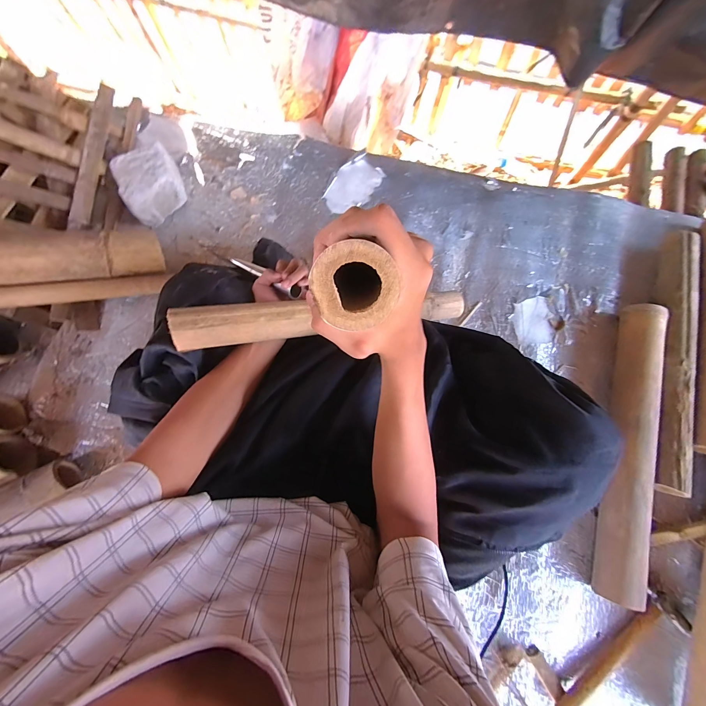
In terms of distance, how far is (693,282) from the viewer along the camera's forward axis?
0.60 meters

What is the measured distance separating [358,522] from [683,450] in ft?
1.84

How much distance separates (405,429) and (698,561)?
24.87 inches

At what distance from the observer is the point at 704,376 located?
1.827 feet

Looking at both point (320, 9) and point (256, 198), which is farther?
point (320, 9)

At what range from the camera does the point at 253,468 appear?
1.401 ft

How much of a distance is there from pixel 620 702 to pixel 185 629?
0.71 metres

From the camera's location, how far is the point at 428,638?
258mm

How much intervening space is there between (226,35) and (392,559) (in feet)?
6.07

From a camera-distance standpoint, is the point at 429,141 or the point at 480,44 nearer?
the point at 480,44

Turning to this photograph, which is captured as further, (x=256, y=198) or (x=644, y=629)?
(x=256, y=198)

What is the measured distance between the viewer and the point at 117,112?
0.74 meters

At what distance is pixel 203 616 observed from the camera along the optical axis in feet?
0.79

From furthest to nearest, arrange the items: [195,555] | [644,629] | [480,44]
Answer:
[480,44], [644,629], [195,555]

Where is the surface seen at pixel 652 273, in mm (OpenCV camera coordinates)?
(649, -173, 672)

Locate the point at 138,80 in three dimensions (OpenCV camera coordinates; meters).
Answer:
(-1.056, -1.341, 1.523)

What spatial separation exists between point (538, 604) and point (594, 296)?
1.958ft

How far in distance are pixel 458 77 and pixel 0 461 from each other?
5.421 feet

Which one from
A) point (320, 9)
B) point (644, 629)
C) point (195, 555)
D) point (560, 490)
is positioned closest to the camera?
point (195, 555)

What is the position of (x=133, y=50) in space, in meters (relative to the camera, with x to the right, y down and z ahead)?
(-1.013, -1.393, 1.428)

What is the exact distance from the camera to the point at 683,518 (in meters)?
0.56

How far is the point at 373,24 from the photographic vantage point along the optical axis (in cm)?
87.4

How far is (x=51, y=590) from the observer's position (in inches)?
8.15
